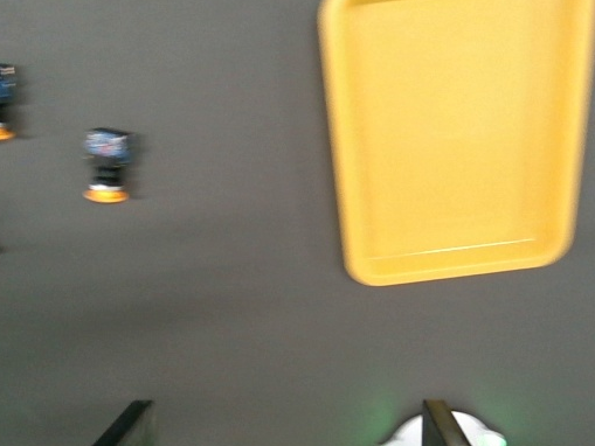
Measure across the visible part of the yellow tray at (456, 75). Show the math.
Physical size: about 27.6 cm
Edge pixels: (331, 130), (583, 130)
Apparent size = 583 - 331 = 252 px
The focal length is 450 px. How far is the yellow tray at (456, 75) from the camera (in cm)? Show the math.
Depth = focal length * physical size / apparent size = 450 * 27.6 / 252 = 49.3 cm
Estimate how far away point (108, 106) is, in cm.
49.5
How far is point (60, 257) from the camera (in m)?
0.570
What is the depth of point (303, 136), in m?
0.510
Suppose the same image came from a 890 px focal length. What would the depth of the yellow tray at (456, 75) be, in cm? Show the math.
Depth = focal length * physical size / apparent size = 890 * 27.6 / 252 = 97.5 cm
